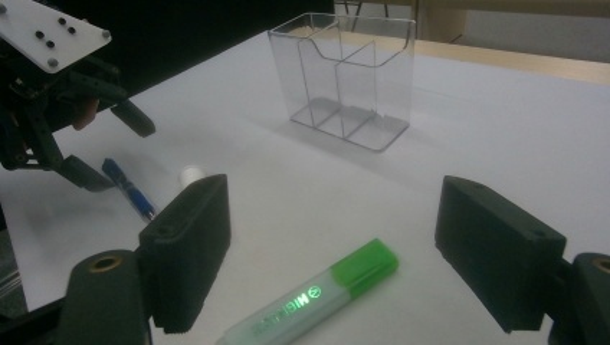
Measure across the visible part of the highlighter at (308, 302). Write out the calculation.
Physical span: about 2.3 cm
Endpoints: (299, 288), (320, 322)
Span in the image = sqrt((320 - 299)^2 + (322 - 288)^2) = 40 px
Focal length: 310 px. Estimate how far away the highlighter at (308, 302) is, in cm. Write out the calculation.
Distance = focal length * physical span / span in the image = 310 * 2.3 / 40 = 17.8 cm
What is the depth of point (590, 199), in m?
0.220
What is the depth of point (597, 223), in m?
0.206
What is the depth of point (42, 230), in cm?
29.8
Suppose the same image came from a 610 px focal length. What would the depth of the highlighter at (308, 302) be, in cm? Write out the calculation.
Distance = focal length * physical span / span in the image = 610 * 2.3 / 40 = 35.1 cm
